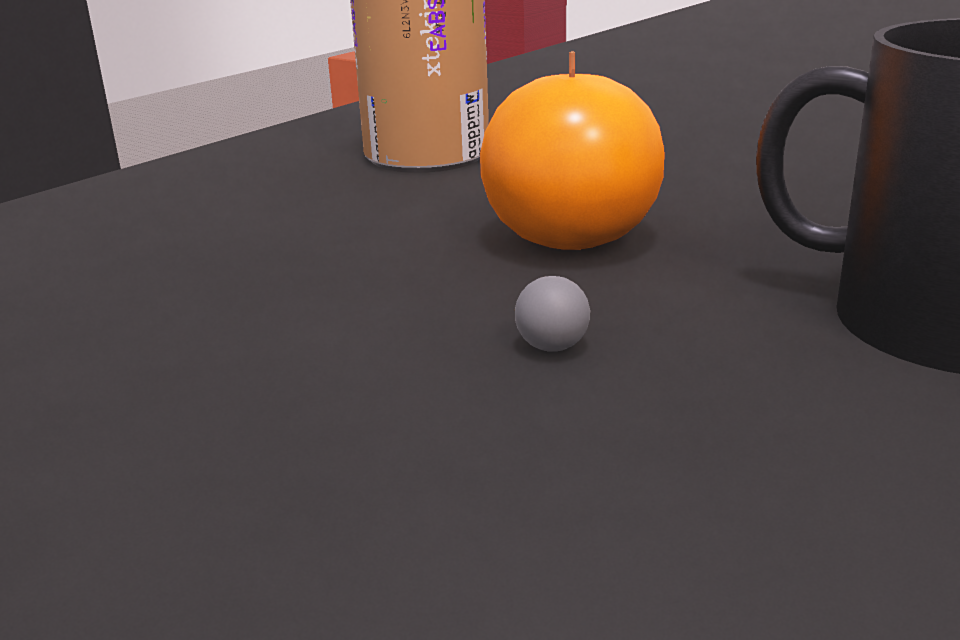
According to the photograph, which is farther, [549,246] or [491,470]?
[549,246]

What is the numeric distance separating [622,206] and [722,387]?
108 millimetres

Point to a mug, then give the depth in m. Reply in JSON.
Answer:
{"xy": [889, 192], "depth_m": 0.316}

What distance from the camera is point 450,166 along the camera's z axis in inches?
21.32

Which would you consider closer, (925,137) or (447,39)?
(925,137)

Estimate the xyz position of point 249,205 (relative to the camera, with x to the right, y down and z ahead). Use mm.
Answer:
(-120, -59, 501)

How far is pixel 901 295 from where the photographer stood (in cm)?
32.1

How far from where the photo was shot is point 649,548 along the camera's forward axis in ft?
0.802

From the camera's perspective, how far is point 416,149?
20.98 inches

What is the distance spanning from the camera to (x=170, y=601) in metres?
0.233

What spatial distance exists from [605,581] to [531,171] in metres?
0.199

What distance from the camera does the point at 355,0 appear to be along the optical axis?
0.516 metres

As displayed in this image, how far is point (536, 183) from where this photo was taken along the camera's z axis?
0.390 m

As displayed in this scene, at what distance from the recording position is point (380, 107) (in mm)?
530

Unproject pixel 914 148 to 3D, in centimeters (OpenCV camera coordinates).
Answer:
(13.6, -5.4, 30.3)

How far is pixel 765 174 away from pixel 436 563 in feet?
0.675

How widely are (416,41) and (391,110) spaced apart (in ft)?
0.132

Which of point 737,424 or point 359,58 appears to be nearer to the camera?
point 737,424
